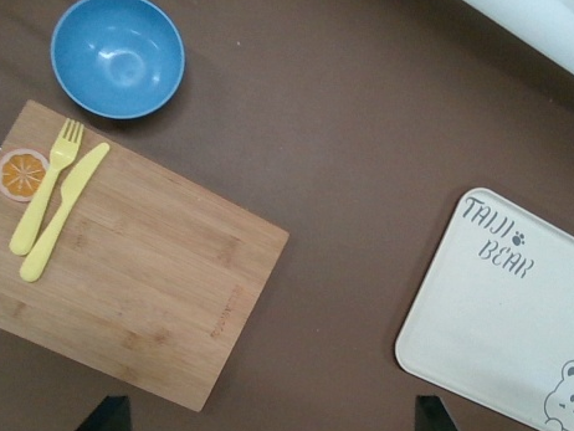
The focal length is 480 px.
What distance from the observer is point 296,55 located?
599 mm

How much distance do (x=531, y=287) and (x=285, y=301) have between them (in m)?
0.344

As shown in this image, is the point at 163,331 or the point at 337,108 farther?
the point at 337,108

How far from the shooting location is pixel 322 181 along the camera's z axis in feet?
1.979

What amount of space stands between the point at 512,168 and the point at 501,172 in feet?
0.059

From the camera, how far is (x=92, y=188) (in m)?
0.544

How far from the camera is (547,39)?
62.9 cm

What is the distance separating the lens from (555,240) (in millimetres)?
656

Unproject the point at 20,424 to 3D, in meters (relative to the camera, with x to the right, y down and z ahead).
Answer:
(-0.298, 0.234, 0.541)

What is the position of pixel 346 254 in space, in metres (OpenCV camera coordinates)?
(0.075, 0.049, 0.607)

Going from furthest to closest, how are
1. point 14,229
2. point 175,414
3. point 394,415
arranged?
1. point 394,415
2. point 175,414
3. point 14,229

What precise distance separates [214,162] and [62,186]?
0.169 m

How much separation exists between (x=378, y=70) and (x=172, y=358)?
436mm

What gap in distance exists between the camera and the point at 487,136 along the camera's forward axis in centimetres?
64.2

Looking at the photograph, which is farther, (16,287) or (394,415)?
(394,415)

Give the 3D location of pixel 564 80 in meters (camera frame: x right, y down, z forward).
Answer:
(0.390, -0.191, 0.661)

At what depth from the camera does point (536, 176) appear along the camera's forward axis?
65.3 cm

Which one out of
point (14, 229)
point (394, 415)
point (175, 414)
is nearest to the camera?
point (14, 229)

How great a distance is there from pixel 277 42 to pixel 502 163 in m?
0.340

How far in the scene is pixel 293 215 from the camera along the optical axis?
597 mm

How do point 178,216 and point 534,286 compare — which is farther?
point 534,286

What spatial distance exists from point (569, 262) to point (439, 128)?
10.62 inches

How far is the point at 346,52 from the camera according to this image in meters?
0.609
